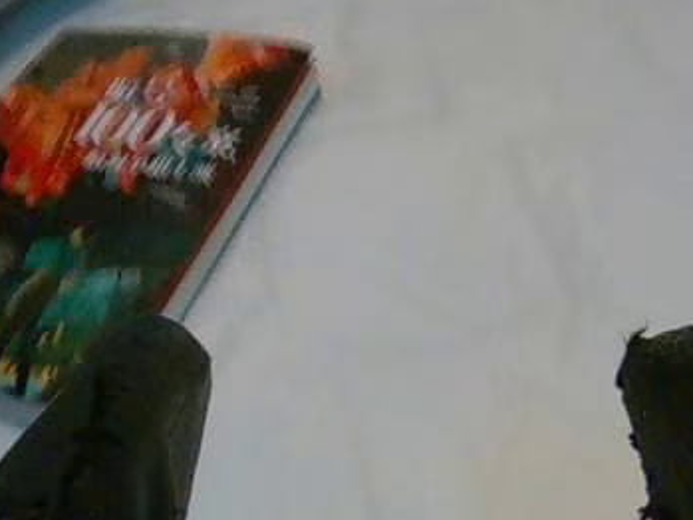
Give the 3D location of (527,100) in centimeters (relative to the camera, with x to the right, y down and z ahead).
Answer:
(8.2, -7.2, 36.6)

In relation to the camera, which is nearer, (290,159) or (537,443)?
(537,443)

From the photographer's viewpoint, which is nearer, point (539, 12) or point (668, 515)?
point (668, 515)

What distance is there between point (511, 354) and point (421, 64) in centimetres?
17.4

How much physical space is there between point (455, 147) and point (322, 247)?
0.077 meters

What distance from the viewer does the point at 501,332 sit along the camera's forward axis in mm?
281

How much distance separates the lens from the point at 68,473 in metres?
0.067

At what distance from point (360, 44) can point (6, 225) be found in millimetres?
190

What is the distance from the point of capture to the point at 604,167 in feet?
1.088

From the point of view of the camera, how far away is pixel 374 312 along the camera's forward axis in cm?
29.4

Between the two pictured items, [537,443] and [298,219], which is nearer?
[537,443]

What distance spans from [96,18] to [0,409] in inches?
9.63

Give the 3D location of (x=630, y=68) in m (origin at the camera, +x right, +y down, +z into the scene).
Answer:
(0.132, -0.089, 0.374)

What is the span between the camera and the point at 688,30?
391 mm

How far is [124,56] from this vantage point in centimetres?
39.4

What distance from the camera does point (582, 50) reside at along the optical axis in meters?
0.387

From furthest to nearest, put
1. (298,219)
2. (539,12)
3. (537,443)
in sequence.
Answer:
1. (539,12)
2. (298,219)
3. (537,443)

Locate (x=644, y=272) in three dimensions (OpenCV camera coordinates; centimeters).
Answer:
(10.9, 0.5, 29.2)

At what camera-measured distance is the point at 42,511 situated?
0.207ft

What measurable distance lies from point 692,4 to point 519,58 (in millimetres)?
98

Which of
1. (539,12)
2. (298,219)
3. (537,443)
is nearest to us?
(537,443)

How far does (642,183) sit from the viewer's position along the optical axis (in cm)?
32.3
